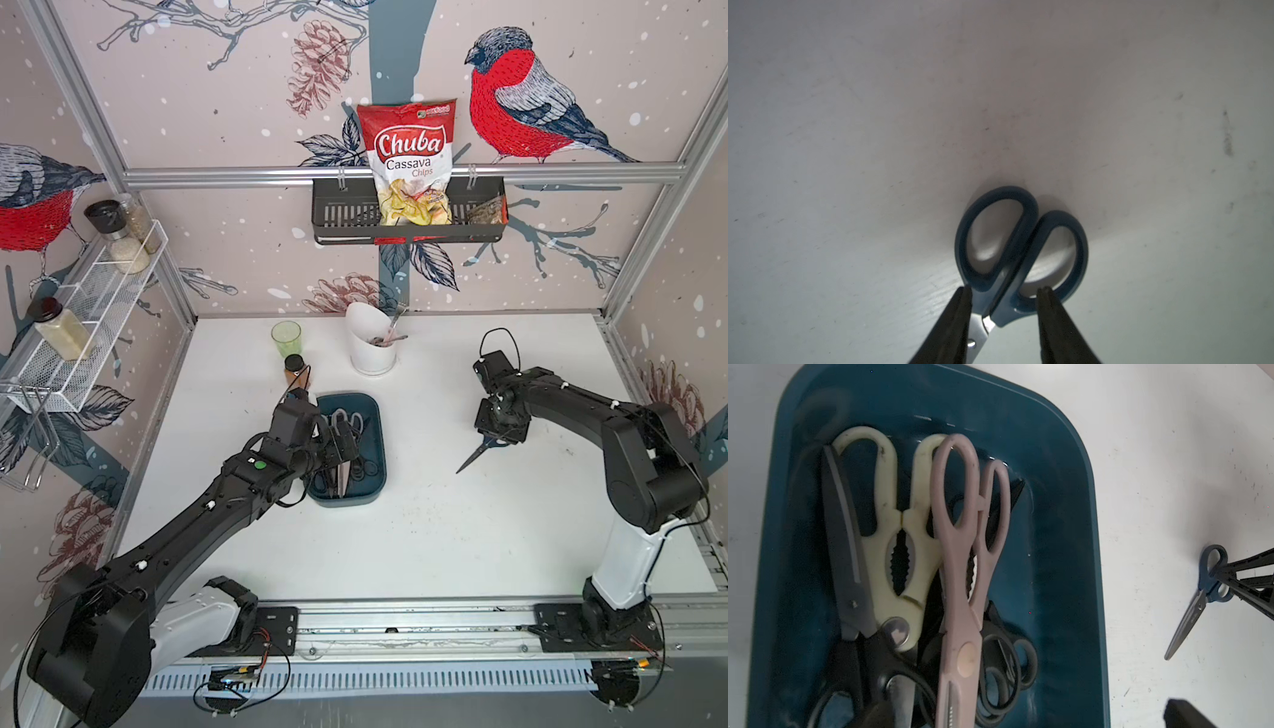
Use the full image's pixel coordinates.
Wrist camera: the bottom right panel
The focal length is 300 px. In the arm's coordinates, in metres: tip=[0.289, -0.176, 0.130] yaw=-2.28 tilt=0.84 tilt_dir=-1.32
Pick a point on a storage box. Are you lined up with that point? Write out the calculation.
Storage box: pixel (1087, 541)
Spot straight below the gripper: (954, 670)
Error right in the image ≈ 0.079 m
Error up in the image ≈ 0.069 m
Image right, in the arm's axes = (cos(yaw), sin(yaw)) = (cos(-2.28), sin(-2.28)) = (-0.651, -0.759)
Image up, in the arm's axes = (-sin(yaw), cos(yaw)) = (0.759, -0.651)
Move = error right * image right + error up * image up = 0.079 * (-0.651, -0.759) + 0.069 * (0.759, -0.651) = (0.001, -0.105) m
Target = tip + move = (0.289, -0.176) + (0.001, -0.105) = (0.290, -0.281) m
Length of the move = sqrt(0.001^2 + (-0.105)^2) = 0.105 m
Lined up (within 0.02 m)? 0.105 >= 0.02, so no
